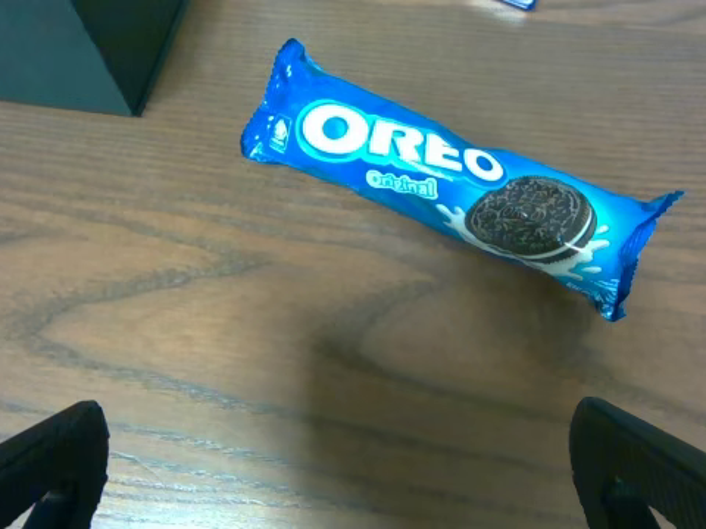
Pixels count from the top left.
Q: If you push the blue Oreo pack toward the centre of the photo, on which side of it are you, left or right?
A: right
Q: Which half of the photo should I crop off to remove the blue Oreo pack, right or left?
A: right
